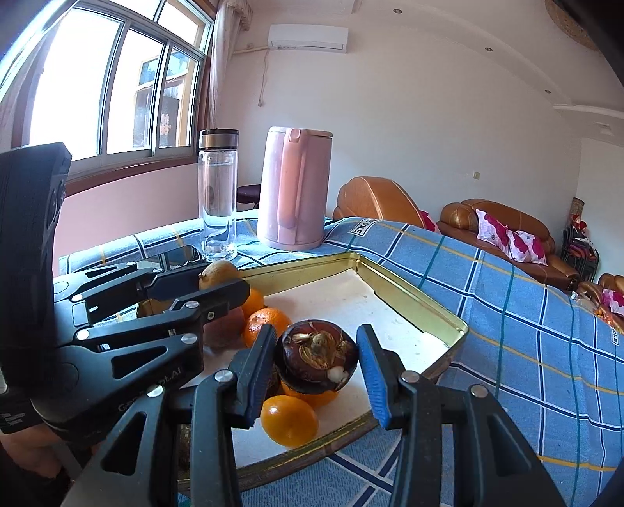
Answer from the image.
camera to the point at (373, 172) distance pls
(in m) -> Around 2.31m
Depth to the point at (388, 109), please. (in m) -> Around 1.98m
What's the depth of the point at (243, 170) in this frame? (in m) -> Around 2.33m
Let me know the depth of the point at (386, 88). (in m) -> Around 1.87m
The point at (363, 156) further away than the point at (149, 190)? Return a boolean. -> True
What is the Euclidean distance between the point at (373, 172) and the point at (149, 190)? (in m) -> Around 2.06m
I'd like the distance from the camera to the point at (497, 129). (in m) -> Around 1.89m
